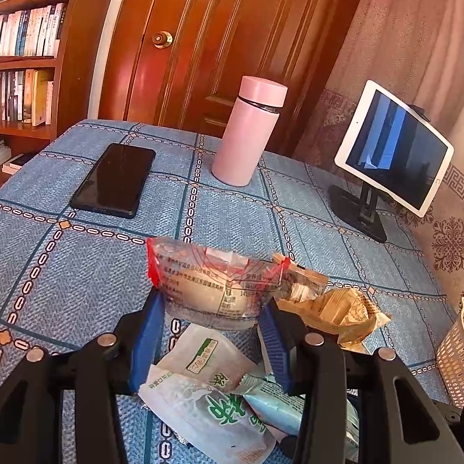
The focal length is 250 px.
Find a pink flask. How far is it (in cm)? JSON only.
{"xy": [250, 131], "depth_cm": 31.8}
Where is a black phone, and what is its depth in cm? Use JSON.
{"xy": [114, 180], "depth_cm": 28.7}
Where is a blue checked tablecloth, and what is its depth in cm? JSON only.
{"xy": [49, 273], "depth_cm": 17.8}
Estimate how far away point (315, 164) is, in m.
0.701
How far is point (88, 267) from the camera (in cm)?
19.5
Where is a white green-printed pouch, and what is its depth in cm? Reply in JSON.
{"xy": [207, 403], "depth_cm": 12.2}
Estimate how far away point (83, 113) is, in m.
0.811
